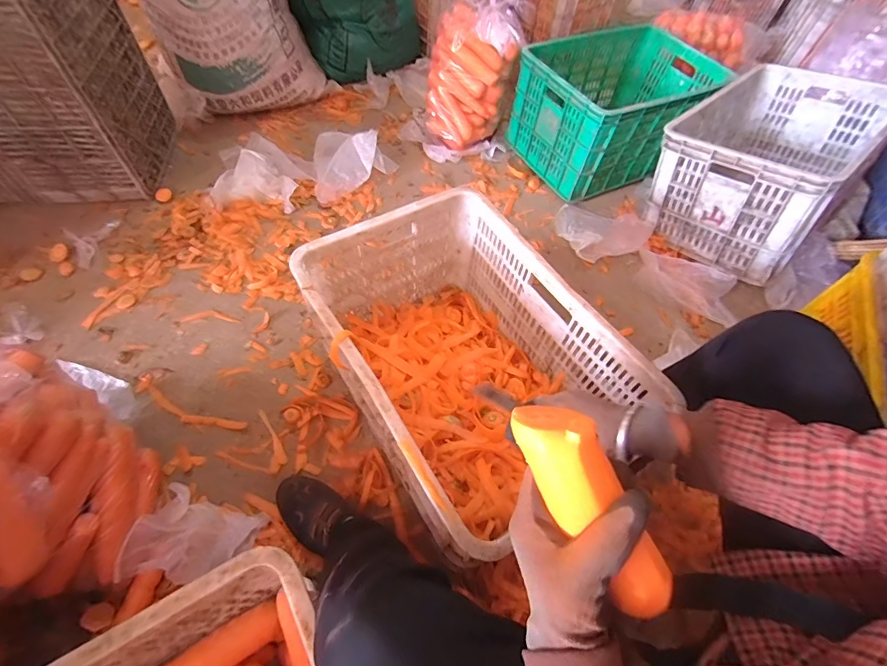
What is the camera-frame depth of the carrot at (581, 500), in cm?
29.3
